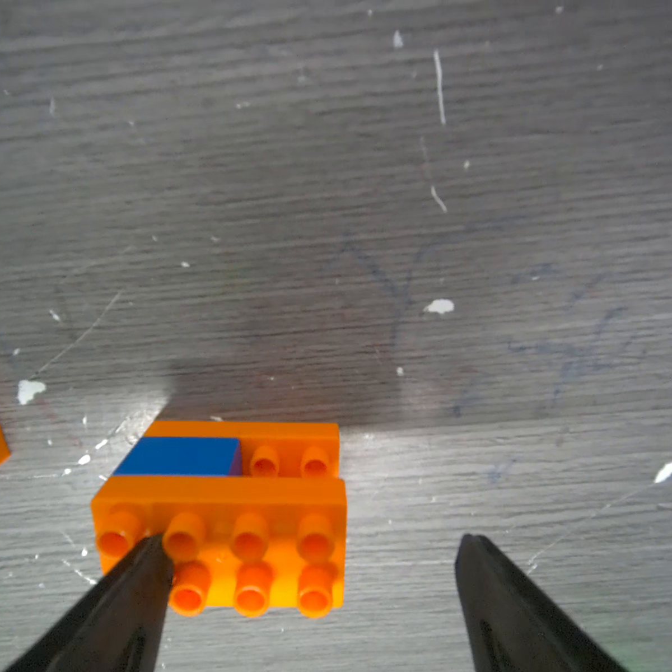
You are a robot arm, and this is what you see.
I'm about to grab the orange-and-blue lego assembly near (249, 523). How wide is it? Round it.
It's about 6 cm across.

